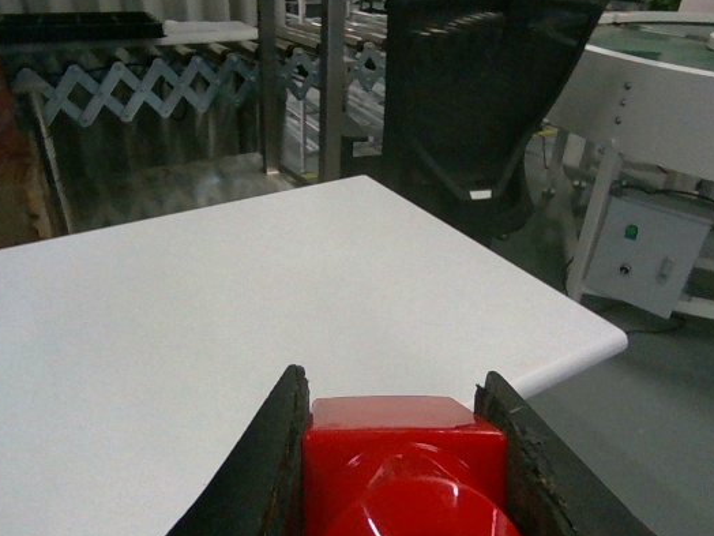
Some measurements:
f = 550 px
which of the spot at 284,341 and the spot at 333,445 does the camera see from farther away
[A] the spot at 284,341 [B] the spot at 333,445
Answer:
A
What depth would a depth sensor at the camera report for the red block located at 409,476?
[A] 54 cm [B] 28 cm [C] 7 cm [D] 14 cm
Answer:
C
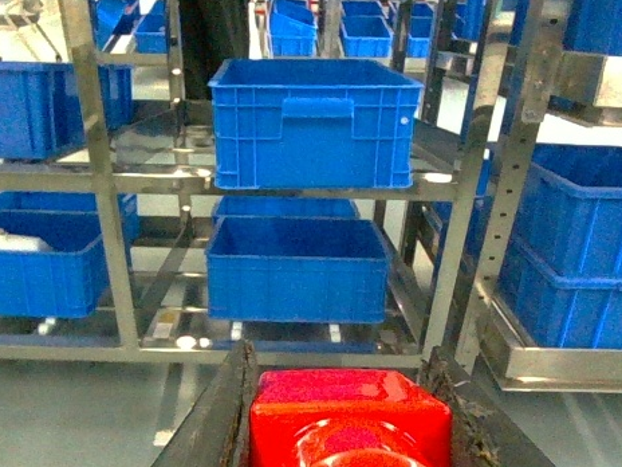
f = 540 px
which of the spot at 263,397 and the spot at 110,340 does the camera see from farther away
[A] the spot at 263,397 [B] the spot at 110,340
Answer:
B
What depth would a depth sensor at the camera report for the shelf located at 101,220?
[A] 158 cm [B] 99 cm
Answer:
B
